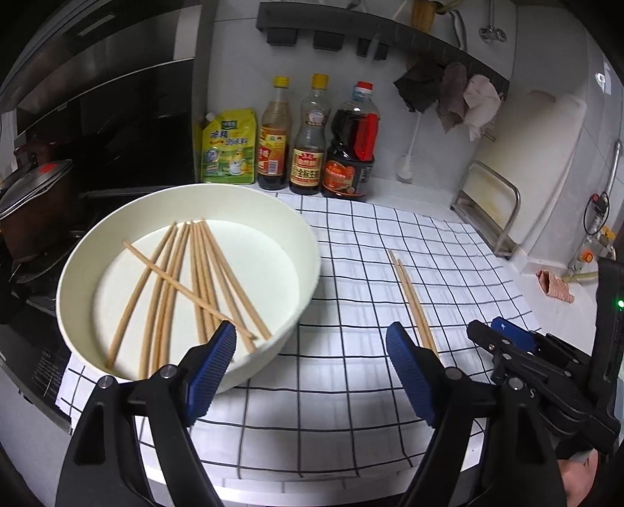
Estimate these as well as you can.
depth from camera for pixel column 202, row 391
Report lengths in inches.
2.7 in
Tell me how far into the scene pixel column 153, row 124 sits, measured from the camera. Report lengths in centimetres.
35.8 cm
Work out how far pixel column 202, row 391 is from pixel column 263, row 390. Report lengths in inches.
5.4 in
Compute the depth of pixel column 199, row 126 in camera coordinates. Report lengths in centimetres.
40.8 cm
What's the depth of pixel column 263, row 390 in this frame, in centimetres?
18.8 cm
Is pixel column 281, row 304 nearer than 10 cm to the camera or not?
no
